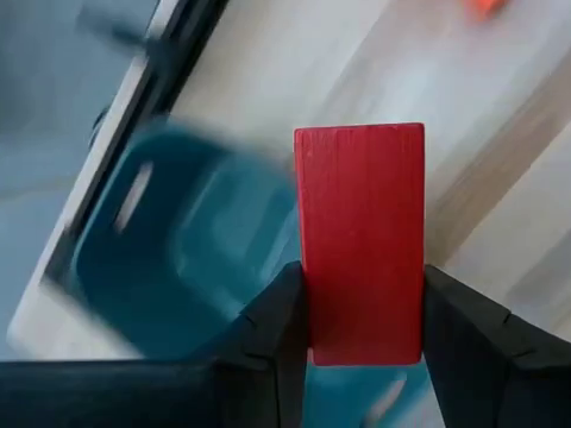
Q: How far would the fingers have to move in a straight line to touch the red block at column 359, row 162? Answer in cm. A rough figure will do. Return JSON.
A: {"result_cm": 4}
